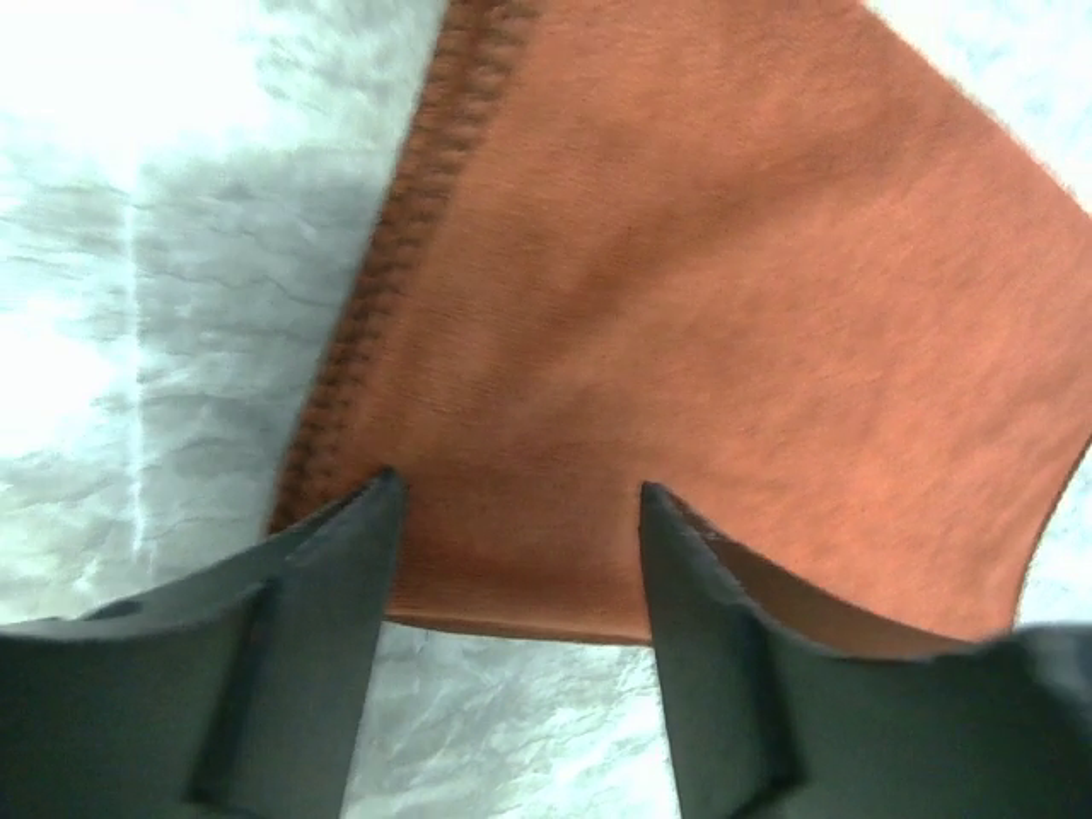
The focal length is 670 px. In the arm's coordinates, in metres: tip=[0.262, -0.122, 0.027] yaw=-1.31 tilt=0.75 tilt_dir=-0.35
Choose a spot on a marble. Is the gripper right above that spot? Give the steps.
Marble: at (198, 149)
Spot straight below the gripper: (491, 471)
Error right in the image: about -0.056 m
Error up in the image: about 0.071 m
Image right, in the arm's axes = (cos(yaw), sin(yaw)) = (cos(-1.31), sin(-1.31)) = (0.258, -0.966)
Image up, in the arm's axes = (-sin(yaw), cos(yaw)) = (0.966, 0.258)
Move = error right * image right + error up * image up = -0.056 * (0.258, -0.966) + 0.071 * (0.966, 0.258) = (0.054, 0.072) m
Target = tip + move = (0.262, -0.122) + (0.054, 0.072) = (0.316, -0.050) m
Distance to move = sqrt(0.054^2 + 0.072^2) = 0.090 m
Lined up (within 0.02 m)? 0.090 >= 0.02, so no
